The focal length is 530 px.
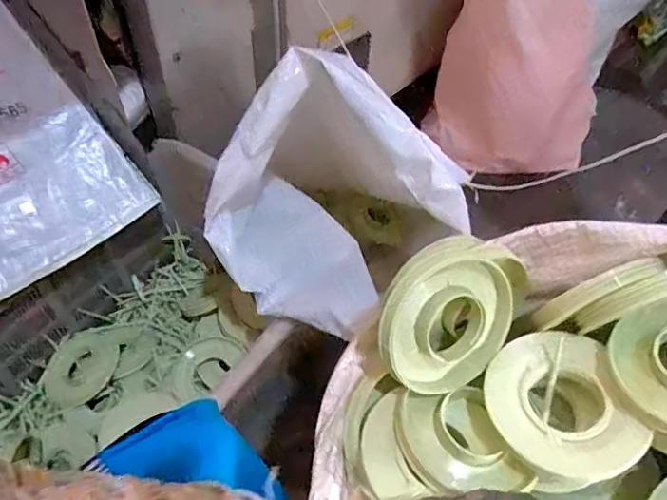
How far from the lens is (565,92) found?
1261 millimetres

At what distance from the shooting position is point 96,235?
2.820 feet

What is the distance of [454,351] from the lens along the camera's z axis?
0.489 m

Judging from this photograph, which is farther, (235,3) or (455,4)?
(455,4)

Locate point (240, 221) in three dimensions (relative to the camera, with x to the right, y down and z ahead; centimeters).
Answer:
(-14.9, -4.5, 85.7)

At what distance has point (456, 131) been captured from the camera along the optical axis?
57.70 inches

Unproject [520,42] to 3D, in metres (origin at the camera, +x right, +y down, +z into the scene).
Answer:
(0.419, -0.466, 1.199)

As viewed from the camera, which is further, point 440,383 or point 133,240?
point 133,240

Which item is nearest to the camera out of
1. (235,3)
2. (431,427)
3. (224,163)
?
(431,427)

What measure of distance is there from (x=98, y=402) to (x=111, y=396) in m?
0.021

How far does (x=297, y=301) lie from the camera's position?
2.454 feet

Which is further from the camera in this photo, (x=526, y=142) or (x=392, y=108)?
(x=526, y=142)

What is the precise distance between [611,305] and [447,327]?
143 mm

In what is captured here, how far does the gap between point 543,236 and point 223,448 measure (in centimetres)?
36.8

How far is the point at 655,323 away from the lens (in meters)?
0.474

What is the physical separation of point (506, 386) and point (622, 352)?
0.104 metres

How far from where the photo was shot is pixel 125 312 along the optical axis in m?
0.999

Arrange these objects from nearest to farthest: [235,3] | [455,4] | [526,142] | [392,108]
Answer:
[392,108]
[235,3]
[455,4]
[526,142]

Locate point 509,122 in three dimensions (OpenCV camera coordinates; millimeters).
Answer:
(454, -329, 1377)

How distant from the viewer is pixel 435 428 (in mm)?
478

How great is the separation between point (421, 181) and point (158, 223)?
23.47 inches

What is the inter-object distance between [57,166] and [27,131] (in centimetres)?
7.1

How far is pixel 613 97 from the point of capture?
60.68 inches
